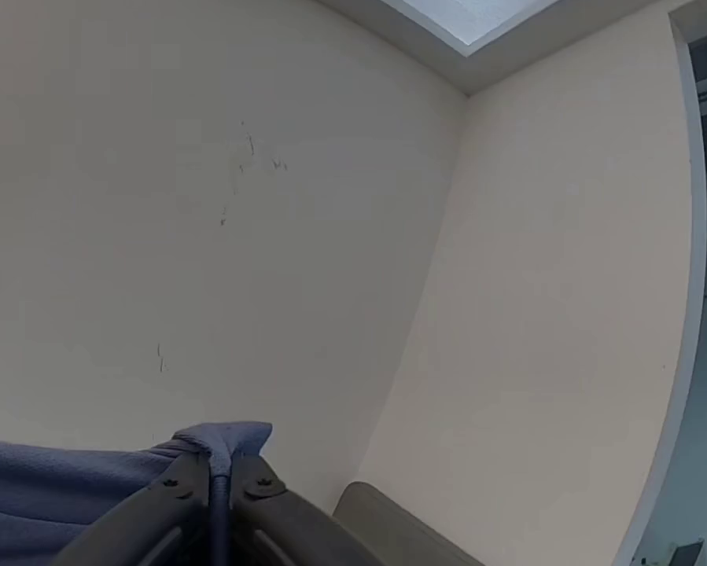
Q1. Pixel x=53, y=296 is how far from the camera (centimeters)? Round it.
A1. Roughly 91 centimeters from the viewpoint.

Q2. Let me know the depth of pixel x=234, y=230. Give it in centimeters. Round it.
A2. Maybe 114 centimeters.

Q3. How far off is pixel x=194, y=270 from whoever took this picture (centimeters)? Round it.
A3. Somewhere near 108 centimeters.

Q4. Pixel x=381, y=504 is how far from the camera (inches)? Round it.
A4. About 44 inches.

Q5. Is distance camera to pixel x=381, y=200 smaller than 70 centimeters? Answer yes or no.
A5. no

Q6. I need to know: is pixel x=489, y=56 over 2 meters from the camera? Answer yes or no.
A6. no

